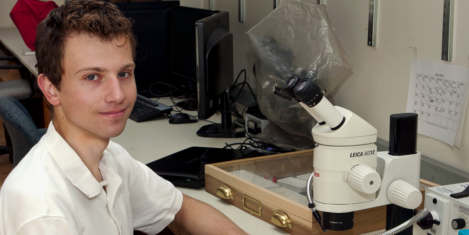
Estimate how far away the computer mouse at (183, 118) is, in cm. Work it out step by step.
Edges: (168, 120), (197, 118)
Physical size ≈ 13.9 cm
Apparent size = sqrt((197 - 168)^2 + (120 - 118)^2) = 29 px
Focal length ≈ 410 px
Depth = focal length * physical size / apparent size = 410 * 13.9 / 29 = 196.5 cm
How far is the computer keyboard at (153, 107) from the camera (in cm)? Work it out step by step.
Edges: (136, 95), (172, 109)
Physical size ≈ 19.5 cm
Apparent size = sqrt((172 - 136)^2 + (109 - 95)^2) = 39 px
Depth = focal length * physical size / apparent size = 410 * 19.5 / 39 = 205.0 cm
